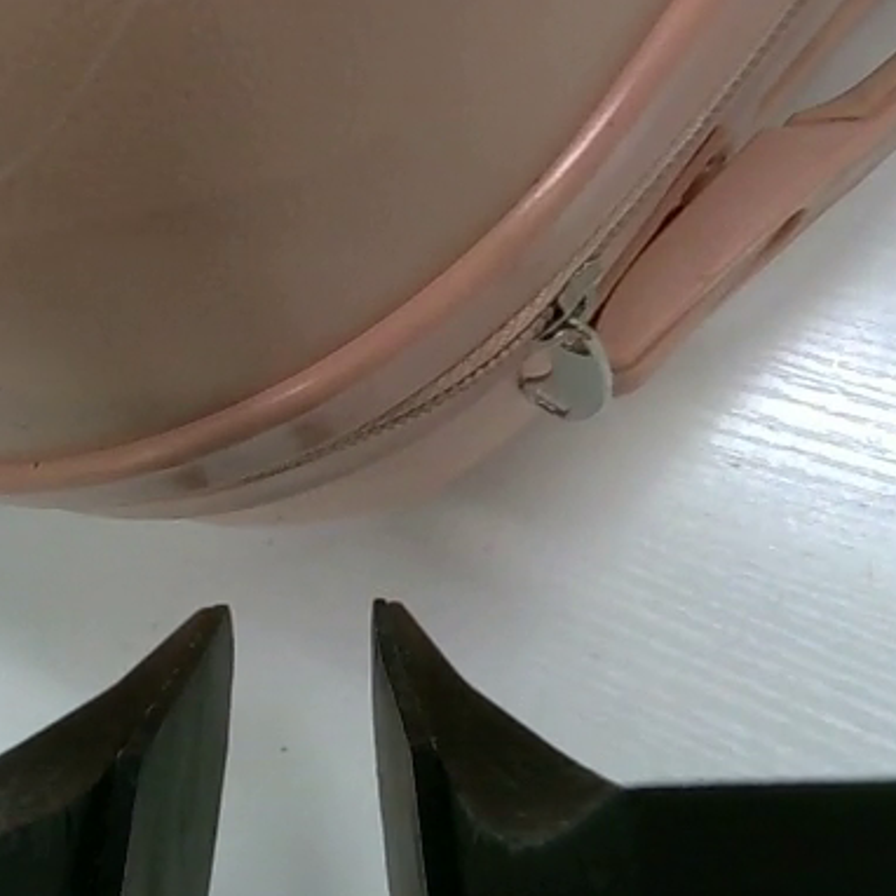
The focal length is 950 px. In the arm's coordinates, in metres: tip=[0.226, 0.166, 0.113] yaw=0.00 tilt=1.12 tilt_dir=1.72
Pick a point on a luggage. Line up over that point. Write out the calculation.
Luggage: at (158, 226)
Going straight down, the gripper lands at: (422, 646)
Offset right in the picture ≈ 0.006 m, ignoring height (the point only appears left of the landing spot because of the viewpoint)
Offset up in the picture ≈ 0.033 m
Picture right, in the arm's axes = (cos(yaw), sin(yaw)) = (cos(0.00), sin(0.00)) = (1.000, 0.000)
Picture up, in the arm's axes = (-sin(yaw), cos(yaw)) = (0.000, 1.000)
Move = offset right × picture right + offset up × picture up = 0.006 × (1.000, 0.000) + 0.033 × (0.000, 1.000) = (0.006, 0.033) m
Goal = tip + move = (0.226, 0.166) + (0.006, 0.033) = (0.232, 0.199) m
Distance to move = √(0.006² + 0.033²) = 0.034 m
Lined up before moving (within 0.02 m)? 0.034 ≥ 0.02, so no
